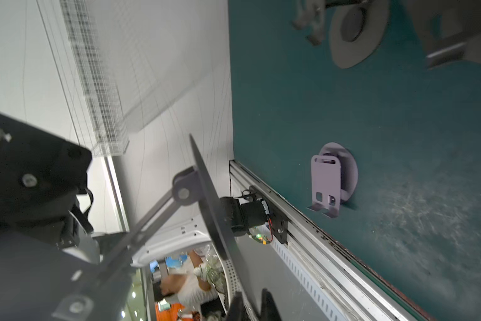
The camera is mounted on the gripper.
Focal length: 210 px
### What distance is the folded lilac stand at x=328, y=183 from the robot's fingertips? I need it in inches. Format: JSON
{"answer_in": 10.1}

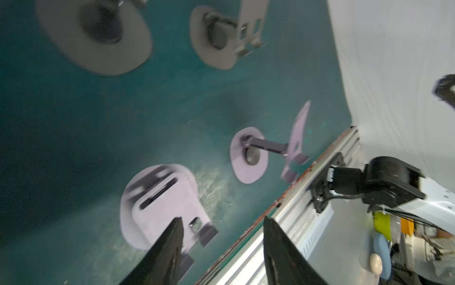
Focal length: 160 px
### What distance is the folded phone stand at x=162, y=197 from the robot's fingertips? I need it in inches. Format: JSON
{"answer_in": 3.6}

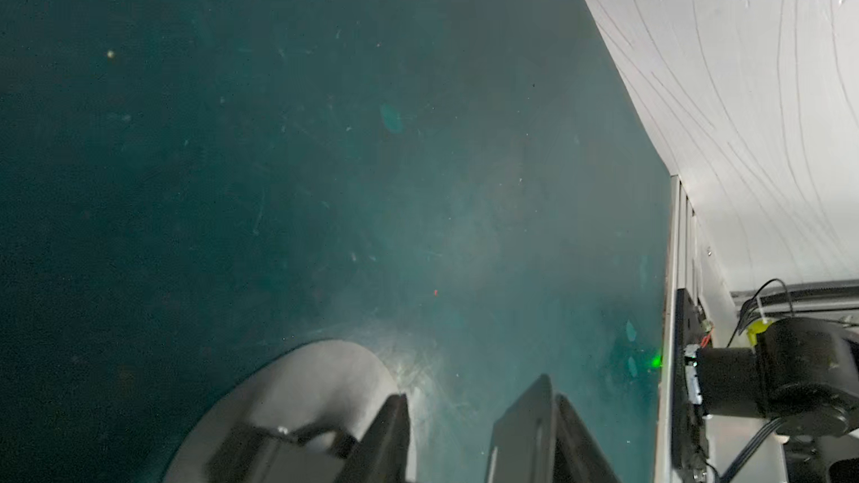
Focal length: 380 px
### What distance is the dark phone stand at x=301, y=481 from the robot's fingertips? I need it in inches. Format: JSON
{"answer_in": 2.2}

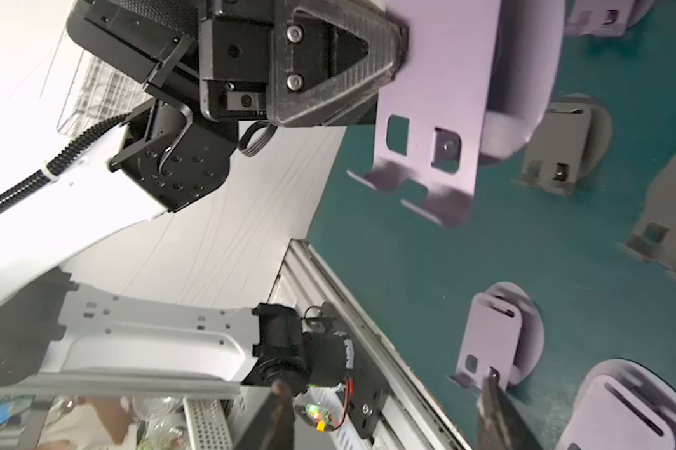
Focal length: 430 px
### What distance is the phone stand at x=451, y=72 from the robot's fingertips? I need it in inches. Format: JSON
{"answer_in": 3.9}

